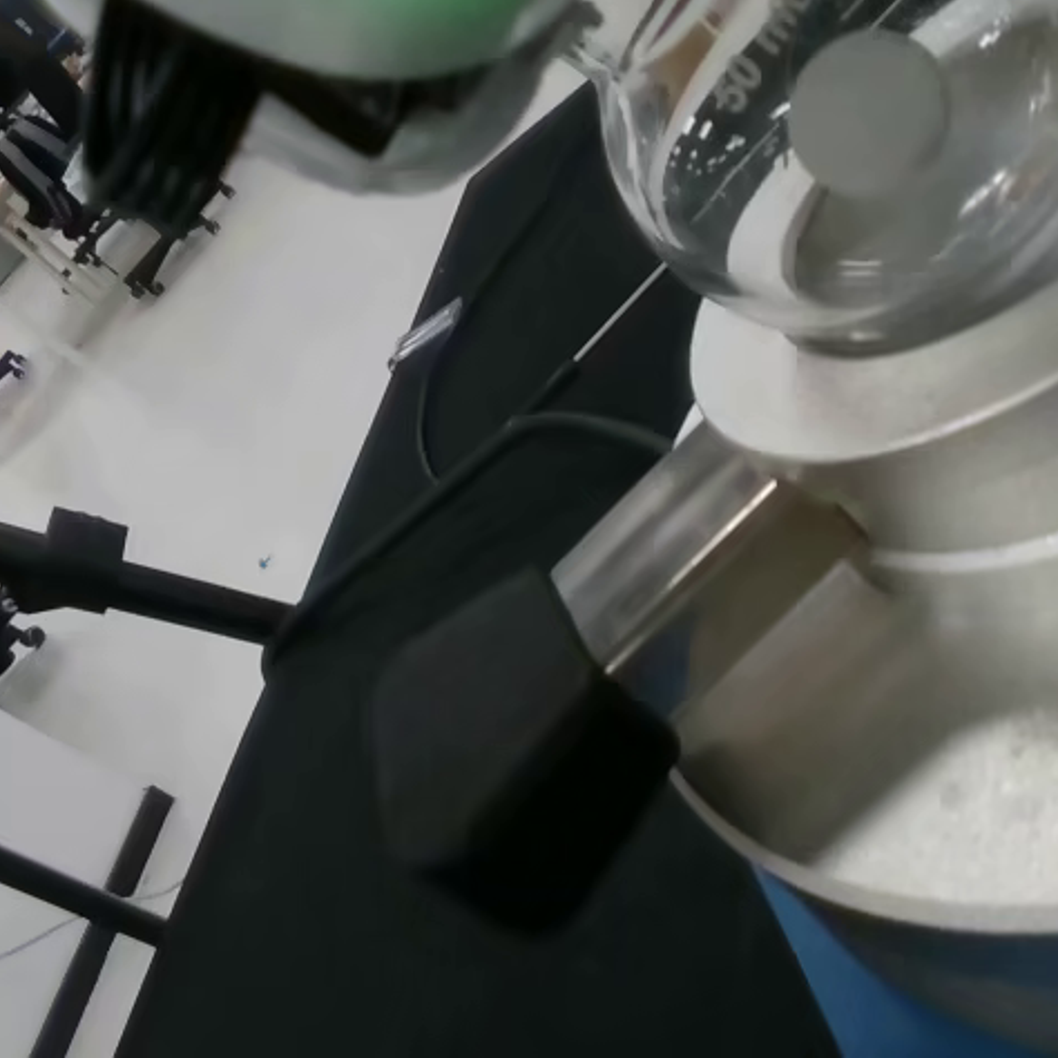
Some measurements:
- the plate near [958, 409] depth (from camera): 12.2 centimetres
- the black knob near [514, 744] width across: 3.0 centimetres
